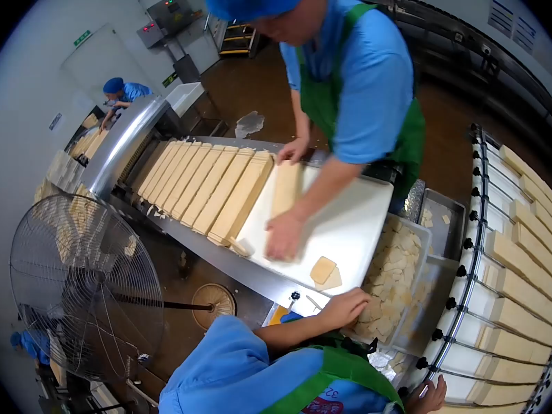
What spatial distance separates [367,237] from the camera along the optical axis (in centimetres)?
58.9

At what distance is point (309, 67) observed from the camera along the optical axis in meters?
0.456

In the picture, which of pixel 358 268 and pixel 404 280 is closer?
pixel 358 268

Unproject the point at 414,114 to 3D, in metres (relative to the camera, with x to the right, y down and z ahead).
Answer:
(0.435, -0.298, 0.517)

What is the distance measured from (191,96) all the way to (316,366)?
2.175 m

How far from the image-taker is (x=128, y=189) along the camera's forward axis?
3.785 feet

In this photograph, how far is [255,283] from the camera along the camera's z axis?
24.88 inches

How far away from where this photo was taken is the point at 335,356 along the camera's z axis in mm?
243

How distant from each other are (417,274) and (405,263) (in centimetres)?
9.7

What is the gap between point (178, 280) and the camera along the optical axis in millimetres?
1687

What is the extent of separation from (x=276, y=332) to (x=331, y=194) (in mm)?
332

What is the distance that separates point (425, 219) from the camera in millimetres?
1334

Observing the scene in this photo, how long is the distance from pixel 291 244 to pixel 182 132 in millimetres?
1235

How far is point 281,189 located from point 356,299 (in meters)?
0.405

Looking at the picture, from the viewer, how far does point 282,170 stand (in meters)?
0.721

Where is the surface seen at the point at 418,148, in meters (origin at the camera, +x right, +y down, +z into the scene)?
(0.462, -0.195, 0.558)

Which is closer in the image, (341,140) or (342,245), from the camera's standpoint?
(341,140)

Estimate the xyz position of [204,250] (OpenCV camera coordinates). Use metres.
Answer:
(-0.270, 0.160, 0.752)

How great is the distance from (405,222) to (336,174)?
769 millimetres

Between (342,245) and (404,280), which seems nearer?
(342,245)

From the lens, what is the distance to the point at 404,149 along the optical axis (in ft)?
1.832
